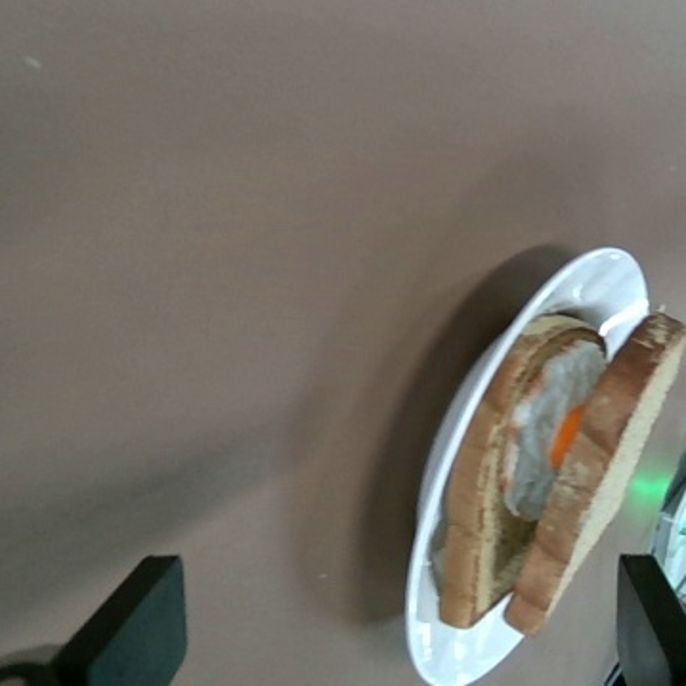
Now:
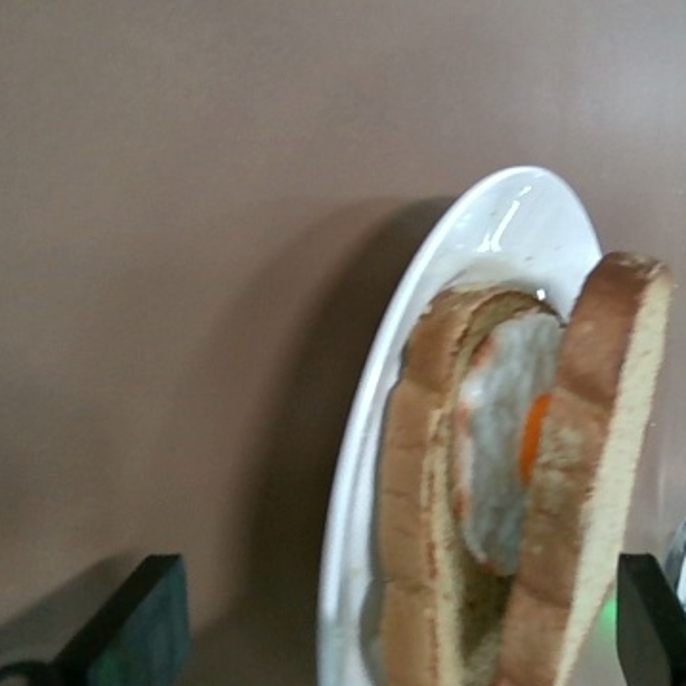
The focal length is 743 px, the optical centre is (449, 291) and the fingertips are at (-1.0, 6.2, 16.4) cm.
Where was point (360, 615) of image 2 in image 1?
[431, 544]
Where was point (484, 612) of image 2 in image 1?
[513, 544]
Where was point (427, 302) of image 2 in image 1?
[500, 358]
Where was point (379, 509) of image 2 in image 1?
[450, 480]
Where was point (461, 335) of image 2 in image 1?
[520, 374]
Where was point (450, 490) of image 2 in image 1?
[498, 474]
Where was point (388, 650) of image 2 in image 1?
[447, 568]
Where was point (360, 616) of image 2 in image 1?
[431, 545]
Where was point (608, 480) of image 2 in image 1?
[607, 484]
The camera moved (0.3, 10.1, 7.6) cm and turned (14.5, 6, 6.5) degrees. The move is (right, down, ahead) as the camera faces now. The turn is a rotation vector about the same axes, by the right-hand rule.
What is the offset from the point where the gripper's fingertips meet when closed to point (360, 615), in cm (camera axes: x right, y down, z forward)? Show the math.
In image 1: (431, 544)
Lens distortion: small
With the camera's turn undone = (431, 544) rotated by (-14.5, -6, -6.5) degrees = (389, 787)
Disparity in y = 787 - 615 = 172 px
Pixels from centre = 787 - 291 = 496 px
Depth = (focal length · move down - pixels from centre · move ahead) / disparity = (743 · 10.1 - 496 · 7.6) / 172 = (7504.3 - 3769.6) / 172 = 3734.7 / 172 = 21.7 cm
Right of the camera = (x - centre x) · depth / focal length = (360 - 449) · 21.7 / 743 = -2.6 cm
Down from the camera = (y - centre y) · depth / focal length = (615 - 291) · 21.7 / 743 = 9.5 cm
Offset = (right, down, depth) - fingertips = (-2.6, 9.5, 21.7) - (-1.0, 6.2, 16.4) = (-1.6, 3.3, 5.3) cm
Between the fingers? no
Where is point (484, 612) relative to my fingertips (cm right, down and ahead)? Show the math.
In image 1: (513, 544)
Lens distortion: small
With the camera's turn undone = (513, 544) rotated by (-14.5, -6, -6.5) degrees = (481, 770)
Disparity in y = 770 - 612 = 158 px
Pixels from centre = 770 - 291 = 479 px
Depth = (focal length · move down - pixels from centre · move ahead) / disparity = (743 · 10.1 - 479 · 7.6) / 158 = (7504.3 - 3640.4) / 158 = 3863.9 / 158 = 24.5 cm
Right of the camera = (x - centre x) · depth / focal length = (484 - 449) · 24.5 / 743 = 1.2 cm
Down from the camera = (y - centre y) · depth / focal length = (612 - 291) · 24.5 / 743 = 10.6 cm
Offset = (right, down, depth) - fingertips = (1.2, 10.6, 24.5) - (-1.0, 6.2, 16.4) = (2.2, 4.4, 8.1) cm
Between the fingers? no
